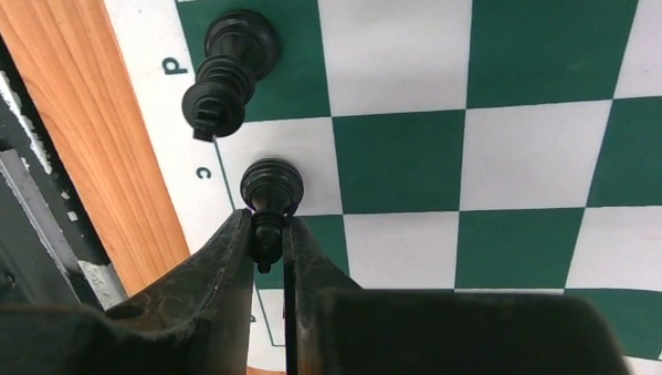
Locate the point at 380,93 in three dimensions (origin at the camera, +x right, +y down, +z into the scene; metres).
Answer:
(0.013, -0.026, 0.131)

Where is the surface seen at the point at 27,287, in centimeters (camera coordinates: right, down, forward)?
(-13.3, 4.4, 19.8)

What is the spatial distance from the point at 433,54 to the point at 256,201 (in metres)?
0.064

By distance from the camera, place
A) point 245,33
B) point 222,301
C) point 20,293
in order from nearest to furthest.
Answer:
point 222,301 → point 245,33 → point 20,293

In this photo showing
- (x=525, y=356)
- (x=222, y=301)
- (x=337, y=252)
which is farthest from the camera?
(x=337, y=252)

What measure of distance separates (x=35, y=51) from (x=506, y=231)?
156 millimetres

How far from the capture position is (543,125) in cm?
13.5

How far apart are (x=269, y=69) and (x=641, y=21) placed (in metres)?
0.090

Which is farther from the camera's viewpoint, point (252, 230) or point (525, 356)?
point (252, 230)

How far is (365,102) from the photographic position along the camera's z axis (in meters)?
0.134

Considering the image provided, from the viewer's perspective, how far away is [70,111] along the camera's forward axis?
0.465ft

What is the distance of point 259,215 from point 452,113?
0.061 m

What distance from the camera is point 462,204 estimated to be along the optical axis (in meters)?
0.154

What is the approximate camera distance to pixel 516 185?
0.148 metres

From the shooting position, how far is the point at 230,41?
0.112 m

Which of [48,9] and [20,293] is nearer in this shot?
[48,9]

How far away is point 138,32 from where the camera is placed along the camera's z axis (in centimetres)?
12.4

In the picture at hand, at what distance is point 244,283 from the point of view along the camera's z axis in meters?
0.123

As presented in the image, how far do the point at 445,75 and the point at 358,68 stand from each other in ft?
0.076

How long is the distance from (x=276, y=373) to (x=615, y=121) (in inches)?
6.79

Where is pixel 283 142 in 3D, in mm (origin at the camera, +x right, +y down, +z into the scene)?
(-15, -14, 143)

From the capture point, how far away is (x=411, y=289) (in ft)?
0.592

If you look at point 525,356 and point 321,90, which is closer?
point 525,356
